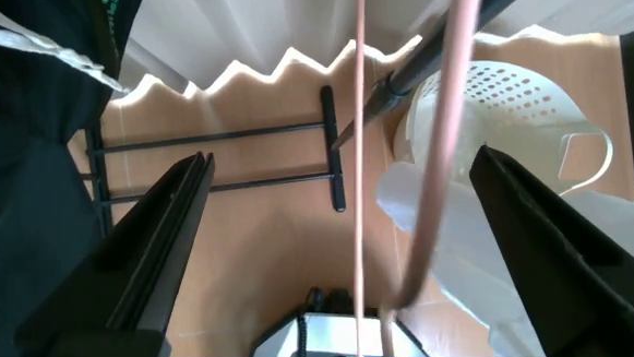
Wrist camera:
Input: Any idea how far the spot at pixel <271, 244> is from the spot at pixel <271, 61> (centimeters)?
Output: The spot at pixel <271, 244> and the spot at pixel <271, 61> are 56.7 cm apart.
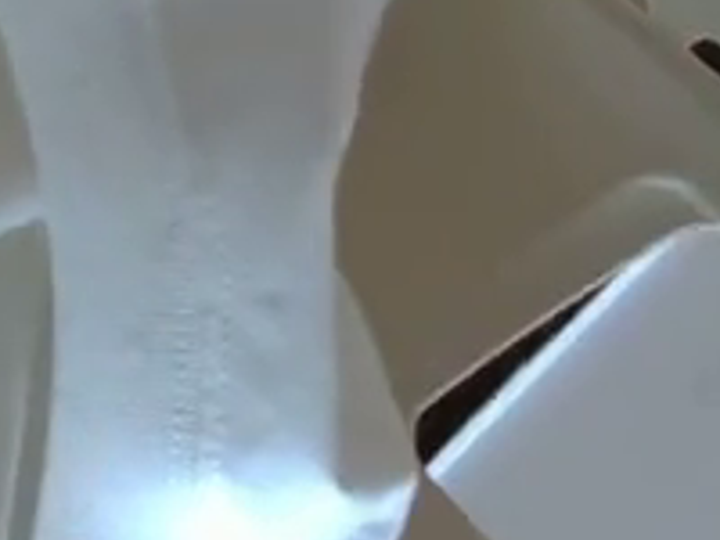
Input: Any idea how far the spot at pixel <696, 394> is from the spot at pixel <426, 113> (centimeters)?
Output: The spot at pixel <696, 394> and the spot at pixel <426, 113> are 52.5 cm apart.
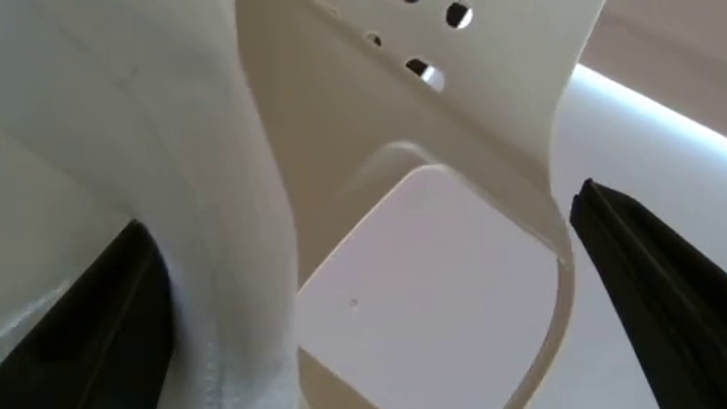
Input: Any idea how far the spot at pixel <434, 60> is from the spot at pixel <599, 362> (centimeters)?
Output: The spot at pixel <434, 60> and the spot at pixel <599, 362> are 52.9 cm apart.
